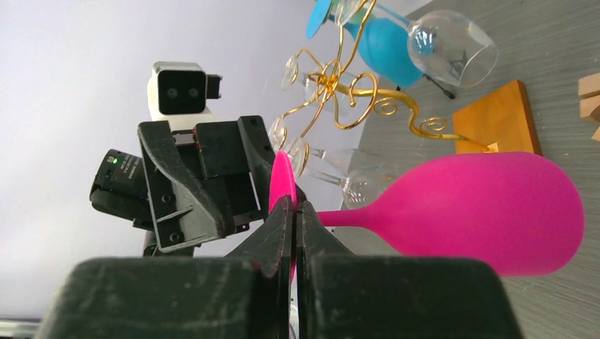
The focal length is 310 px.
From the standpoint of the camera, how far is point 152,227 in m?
0.338

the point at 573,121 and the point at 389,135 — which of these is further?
the point at 389,135

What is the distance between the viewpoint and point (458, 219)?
159 mm

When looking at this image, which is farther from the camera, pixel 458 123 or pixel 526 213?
pixel 458 123

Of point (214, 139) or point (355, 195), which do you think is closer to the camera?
point (214, 139)

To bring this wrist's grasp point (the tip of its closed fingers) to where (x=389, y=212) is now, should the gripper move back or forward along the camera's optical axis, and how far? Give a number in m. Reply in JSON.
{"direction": "forward", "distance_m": 0.024}

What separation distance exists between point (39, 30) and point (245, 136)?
67.7 cm

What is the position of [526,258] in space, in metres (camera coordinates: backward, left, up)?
(-0.156, -0.116, -0.046)

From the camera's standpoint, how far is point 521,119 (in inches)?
17.66

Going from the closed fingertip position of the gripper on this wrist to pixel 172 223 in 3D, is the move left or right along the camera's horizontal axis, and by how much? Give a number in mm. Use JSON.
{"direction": "left", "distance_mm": 91}

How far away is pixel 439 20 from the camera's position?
12.87 inches

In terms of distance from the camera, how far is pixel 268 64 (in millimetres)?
842

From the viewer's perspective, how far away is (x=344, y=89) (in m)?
0.379

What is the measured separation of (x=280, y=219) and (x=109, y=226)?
762 mm

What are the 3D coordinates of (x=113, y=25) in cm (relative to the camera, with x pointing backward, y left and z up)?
(-69.0, 42.9, 33.2)

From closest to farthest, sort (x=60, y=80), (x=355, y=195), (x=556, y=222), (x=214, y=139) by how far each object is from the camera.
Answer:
(x=556, y=222), (x=214, y=139), (x=355, y=195), (x=60, y=80)

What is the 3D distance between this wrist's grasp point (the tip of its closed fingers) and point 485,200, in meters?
0.101

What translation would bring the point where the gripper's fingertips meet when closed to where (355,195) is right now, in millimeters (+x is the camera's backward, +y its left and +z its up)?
(-227, -69, -14)

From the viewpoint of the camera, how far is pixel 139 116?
0.728 meters

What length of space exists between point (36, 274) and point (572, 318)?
0.958m

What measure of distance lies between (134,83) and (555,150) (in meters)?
0.823

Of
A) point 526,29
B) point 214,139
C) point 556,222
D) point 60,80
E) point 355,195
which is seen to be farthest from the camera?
point 60,80

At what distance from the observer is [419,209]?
166 millimetres

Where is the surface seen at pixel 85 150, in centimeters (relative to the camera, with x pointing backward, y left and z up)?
(-69.0, 49.2, 4.7)

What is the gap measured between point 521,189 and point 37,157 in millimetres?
850

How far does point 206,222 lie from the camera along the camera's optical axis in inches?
7.07

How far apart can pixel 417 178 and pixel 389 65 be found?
0.291 meters
